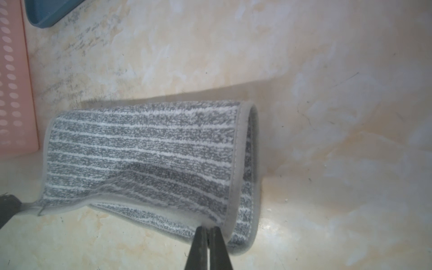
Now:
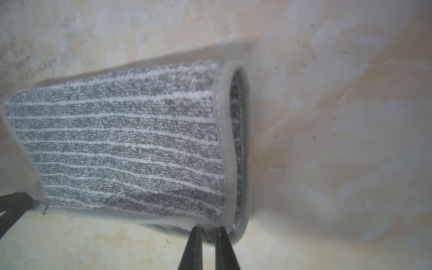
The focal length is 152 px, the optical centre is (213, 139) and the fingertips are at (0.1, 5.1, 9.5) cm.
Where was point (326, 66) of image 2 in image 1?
[318, 130]
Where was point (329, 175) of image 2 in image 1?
[321, 209]
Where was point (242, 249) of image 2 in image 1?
[250, 266]
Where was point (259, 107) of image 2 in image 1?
[268, 153]
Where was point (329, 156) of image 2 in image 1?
[321, 195]
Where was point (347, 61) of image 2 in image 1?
[333, 128]
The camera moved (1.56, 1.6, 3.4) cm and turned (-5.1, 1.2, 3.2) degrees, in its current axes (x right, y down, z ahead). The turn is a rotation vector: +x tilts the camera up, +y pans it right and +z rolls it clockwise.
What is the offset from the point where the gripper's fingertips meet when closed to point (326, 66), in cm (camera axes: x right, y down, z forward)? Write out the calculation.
In image 1: (318, 130)
Lens distortion: small, but non-square pixels can throw off triangulation
Depth ≈ 8.3 cm
Right of the camera ≈ 6.2 cm
Down from the camera ≈ -3.7 cm
Offset = (right, down, depth) − fingertips = (6.2, -3.7, 8.3) − (0.1, 5.1, 9.5) = (6.1, -8.8, -1.2) cm
Between the fingers? no
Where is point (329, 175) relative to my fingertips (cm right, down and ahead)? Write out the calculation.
In image 1: (321, 209)
Lens distortion: small
Without the rotation = (321, 209) rotated by (5.1, -1.2, -3.2) degrees = (316, 187)
Disparity in x = 316 − 329 = -13 px
Pixels from centre = 316 − 213 = 103 px
Depth = (focal length × move right − pixels from centre × move ahead) / disparity = (152 × 1.56 − 103 × 3.4) / (-13) = (237.12 − 350.2) / (-13) = -113.08 / (-13) = 8.7 cm
Right of the camera ≈ 6.7 cm
Down from the camera ≈ 1.9 cm
Offset = (right, down, depth) − fingertips = (6.7, 1.9, 8.7) − (0.1, 5.1, 9.5) = (6.6, -3.2, -0.8) cm
Between the fingers? no
